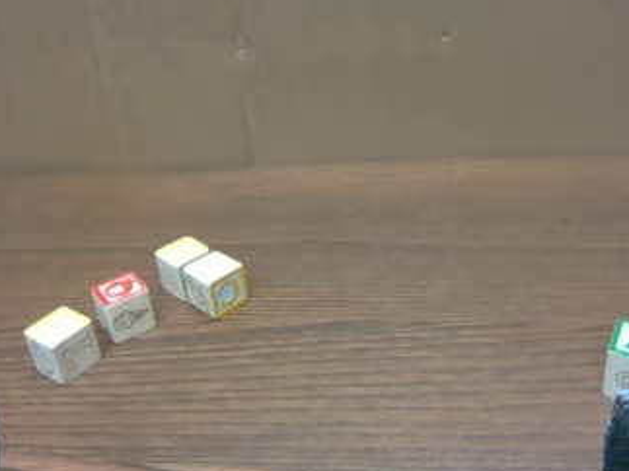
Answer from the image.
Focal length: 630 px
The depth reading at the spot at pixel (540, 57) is 22 inches.
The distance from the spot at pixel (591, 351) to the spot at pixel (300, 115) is 14 inches.
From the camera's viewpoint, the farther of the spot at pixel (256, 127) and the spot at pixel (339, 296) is the spot at pixel (256, 127).
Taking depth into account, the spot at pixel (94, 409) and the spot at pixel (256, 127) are 14 inches apart.
